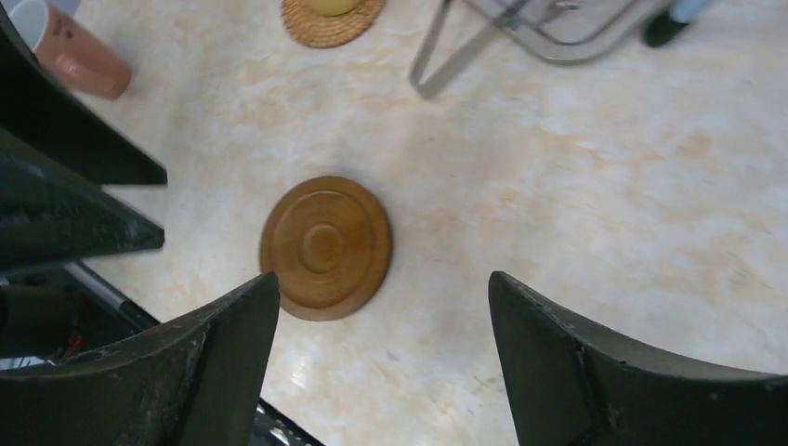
In the gripper's forward direction, the gap from the tips to the brown coaster @ (326, 232) measures 11.4 cm.
In the gripper's forward direction, the gap from the tips to the pinkish-brown cup measures 28.4 cm.
From the hand's current position, the pinkish-brown cup is to the left.
Horizontally, the brown coaster @ (326, 232) is offset from the gripper to the left.
